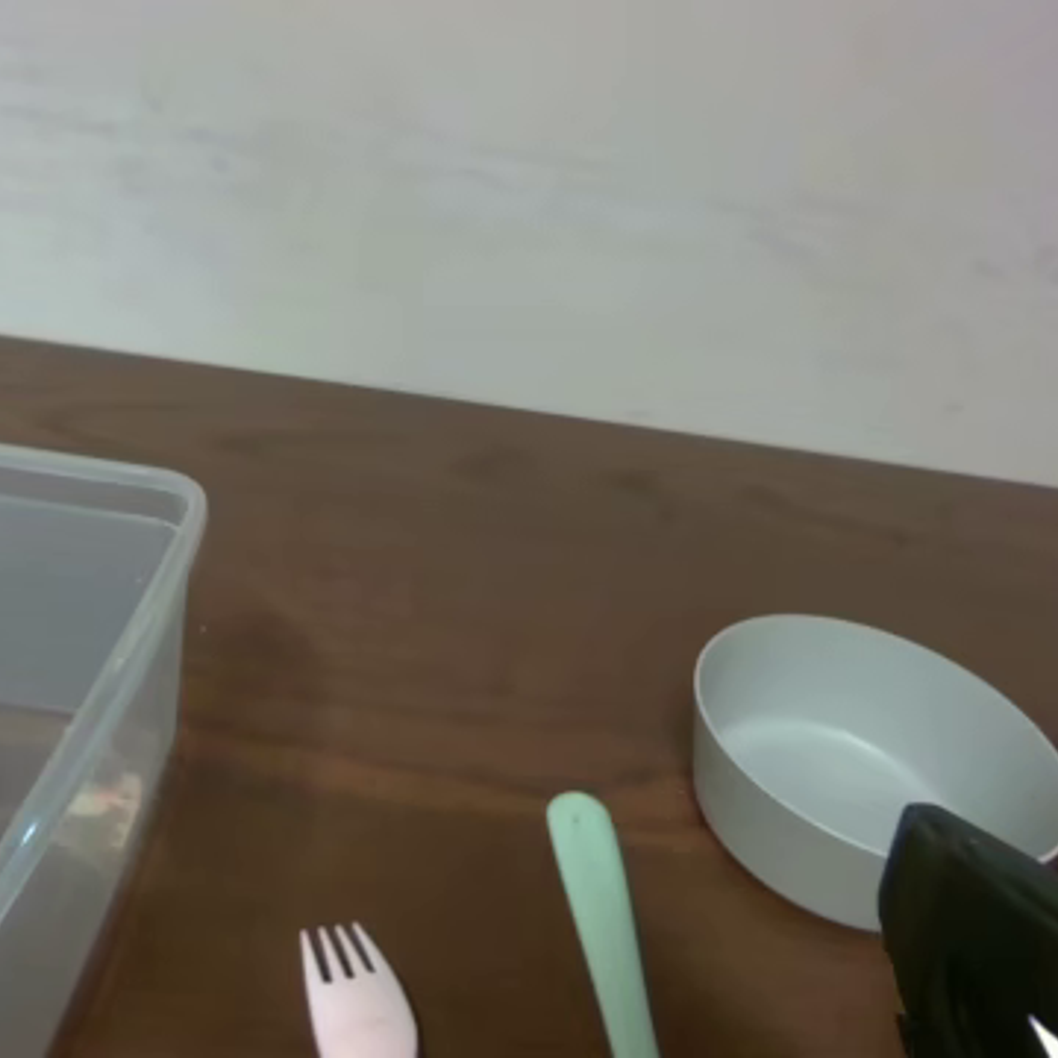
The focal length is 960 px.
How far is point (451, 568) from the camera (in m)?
0.449
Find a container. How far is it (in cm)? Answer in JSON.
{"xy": [850, 730], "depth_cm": 36.6}
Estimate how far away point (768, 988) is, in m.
0.277
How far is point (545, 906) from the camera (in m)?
0.294
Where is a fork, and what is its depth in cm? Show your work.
Location: (354, 1000)
Opposite edges: (310, 1000), (398, 987)
Span in pixels = sqrt((398 - 310)^2 + (1000 - 987)^2) = 89 px
Actual span ≈ 2.3 cm
Distance from the camera = focal length * actual span / span in pixels = 960 * 2.3 / 89 = 24.8 cm
